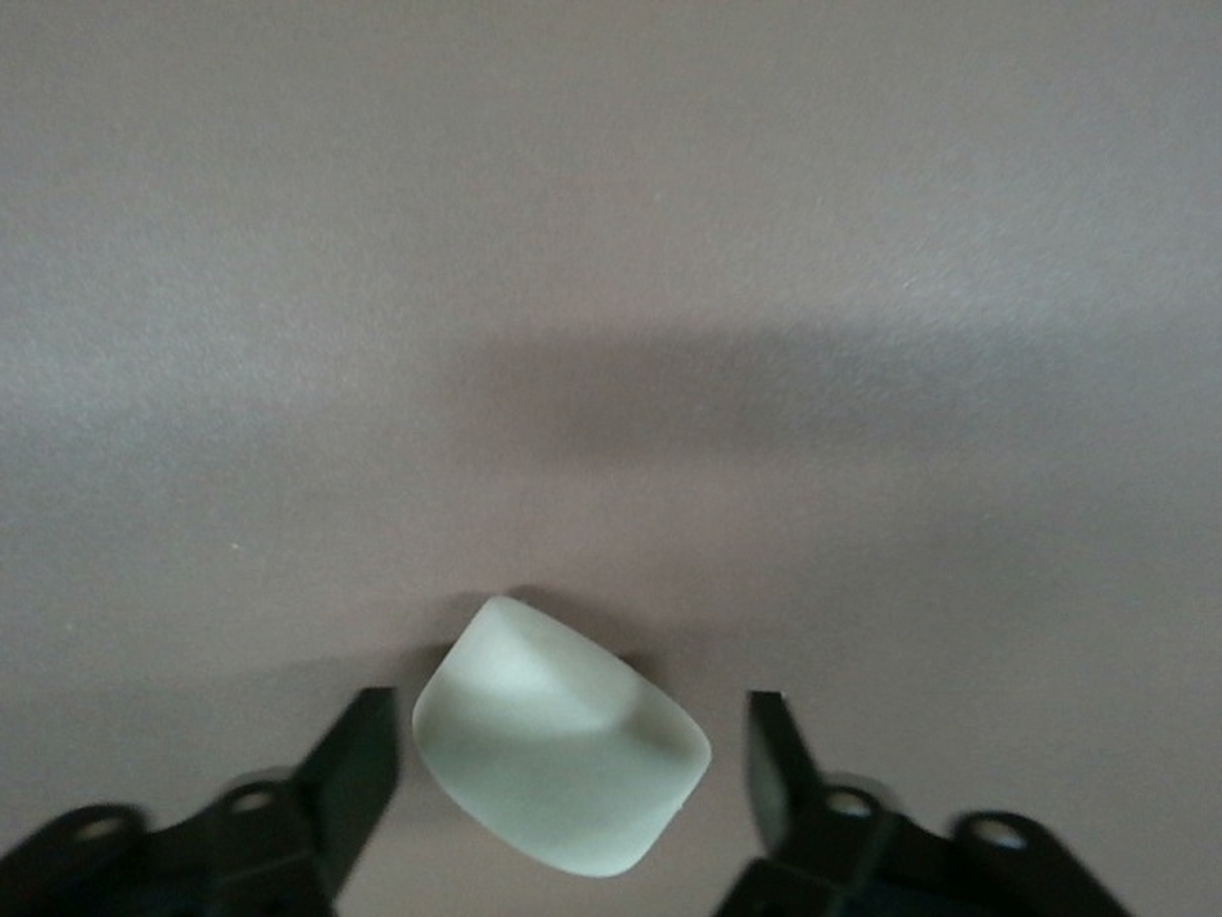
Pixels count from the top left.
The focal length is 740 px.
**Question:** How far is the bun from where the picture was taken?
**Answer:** Roughly 5.6 inches from the viewpoint.

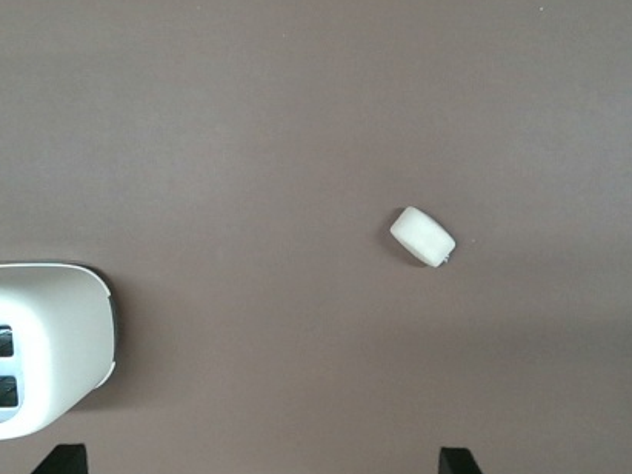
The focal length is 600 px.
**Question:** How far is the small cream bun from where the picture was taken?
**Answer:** Roughly 22.8 inches from the viewpoint.

